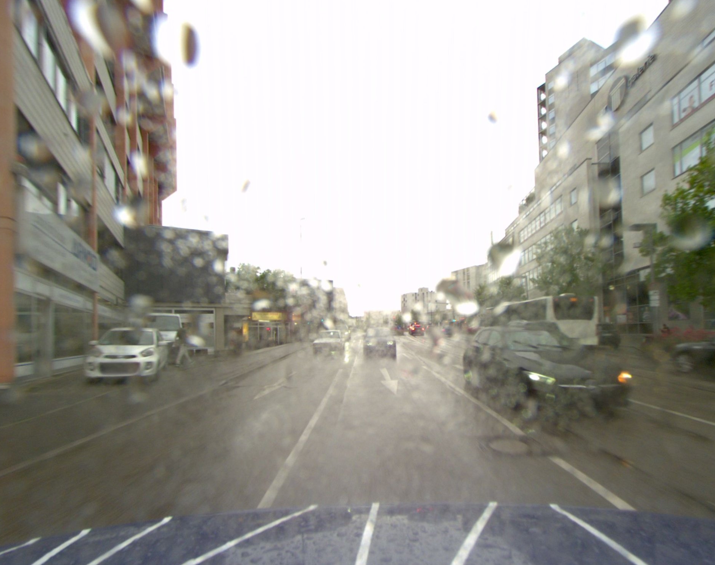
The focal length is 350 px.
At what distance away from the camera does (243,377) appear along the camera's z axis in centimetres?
1148

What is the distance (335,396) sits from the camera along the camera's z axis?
7.94m

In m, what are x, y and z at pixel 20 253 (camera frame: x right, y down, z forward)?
(-7.32, -0.54, 8.21)

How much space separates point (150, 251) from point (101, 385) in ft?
46.3

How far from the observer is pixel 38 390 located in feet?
28.0

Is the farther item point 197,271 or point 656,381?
point 197,271

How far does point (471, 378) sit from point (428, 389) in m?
1.10

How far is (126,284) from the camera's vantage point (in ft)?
69.4

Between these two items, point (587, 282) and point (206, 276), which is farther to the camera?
point (587, 282)

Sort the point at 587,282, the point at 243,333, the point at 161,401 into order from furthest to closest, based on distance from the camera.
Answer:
the point at 243,333
the point at 587,282
the point at 161,401

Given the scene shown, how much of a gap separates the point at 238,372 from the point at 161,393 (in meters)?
3.81

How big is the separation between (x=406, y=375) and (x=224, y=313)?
16538mm

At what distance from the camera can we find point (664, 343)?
44.9 ft

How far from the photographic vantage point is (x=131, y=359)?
30.5 feet

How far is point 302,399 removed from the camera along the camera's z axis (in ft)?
26.0

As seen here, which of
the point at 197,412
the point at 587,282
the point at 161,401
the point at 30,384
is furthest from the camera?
the point at 587,282

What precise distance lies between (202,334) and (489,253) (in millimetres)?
65593

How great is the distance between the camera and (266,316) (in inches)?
1440

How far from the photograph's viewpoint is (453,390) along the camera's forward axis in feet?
25.9

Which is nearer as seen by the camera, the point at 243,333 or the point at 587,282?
the point at 587,282

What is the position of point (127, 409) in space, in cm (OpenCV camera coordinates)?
(-478, 269, 728)

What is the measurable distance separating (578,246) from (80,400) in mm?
37207

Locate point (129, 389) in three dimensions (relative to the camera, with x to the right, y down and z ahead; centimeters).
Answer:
(-598, 288, 925)
